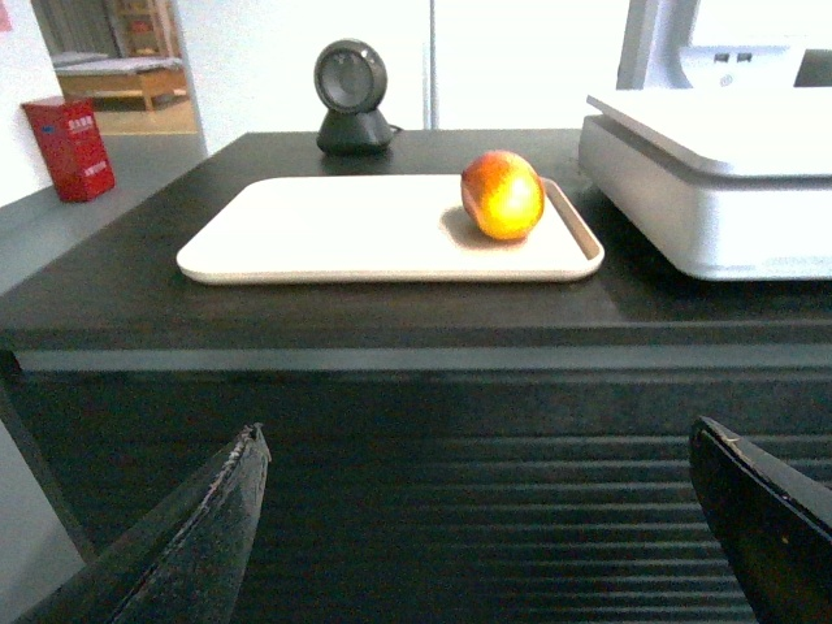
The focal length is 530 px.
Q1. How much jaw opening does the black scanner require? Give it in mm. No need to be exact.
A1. 83 mm

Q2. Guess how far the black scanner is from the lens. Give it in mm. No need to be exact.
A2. 671 mm

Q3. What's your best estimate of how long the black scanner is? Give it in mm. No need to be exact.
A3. 138 mm

